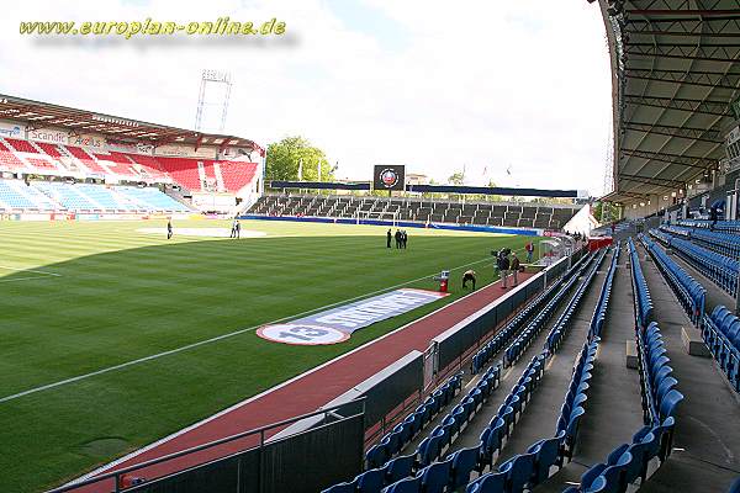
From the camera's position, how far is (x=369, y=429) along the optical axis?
27.5ft

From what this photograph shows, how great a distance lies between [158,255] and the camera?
3005cm

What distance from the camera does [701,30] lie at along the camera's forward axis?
78.6 ft

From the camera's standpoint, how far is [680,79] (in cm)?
3025

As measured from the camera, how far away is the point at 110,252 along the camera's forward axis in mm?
30797

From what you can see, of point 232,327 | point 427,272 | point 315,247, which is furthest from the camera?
point 315,247

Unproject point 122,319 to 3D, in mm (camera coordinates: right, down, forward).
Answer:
(-6678, 1982, 15602)

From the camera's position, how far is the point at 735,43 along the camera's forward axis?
24203 mm

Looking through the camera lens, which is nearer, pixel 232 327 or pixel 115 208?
pixel 232 327

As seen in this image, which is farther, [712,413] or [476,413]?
[476,413]

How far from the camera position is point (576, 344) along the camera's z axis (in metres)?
13.5

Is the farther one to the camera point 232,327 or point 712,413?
point 232,327

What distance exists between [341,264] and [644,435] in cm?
2465

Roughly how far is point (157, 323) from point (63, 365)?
154 inches

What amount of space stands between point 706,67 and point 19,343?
31029 millimetres

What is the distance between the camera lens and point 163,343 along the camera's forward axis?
44.6 ft

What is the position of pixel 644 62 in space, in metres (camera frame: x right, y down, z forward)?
(13.72, -9.22, 28.88)

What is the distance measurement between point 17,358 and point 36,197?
60150mm

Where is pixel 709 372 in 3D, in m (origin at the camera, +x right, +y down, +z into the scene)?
(5.74, 2.14, 9.76)

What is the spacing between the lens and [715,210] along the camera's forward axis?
36781mm

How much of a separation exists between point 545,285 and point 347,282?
803cm

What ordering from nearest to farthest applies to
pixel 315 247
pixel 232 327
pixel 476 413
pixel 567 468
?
pixel 567 468 < pixel 476 413 < pixel 232 327 < pixel 315 247

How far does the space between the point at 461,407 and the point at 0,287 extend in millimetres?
17195
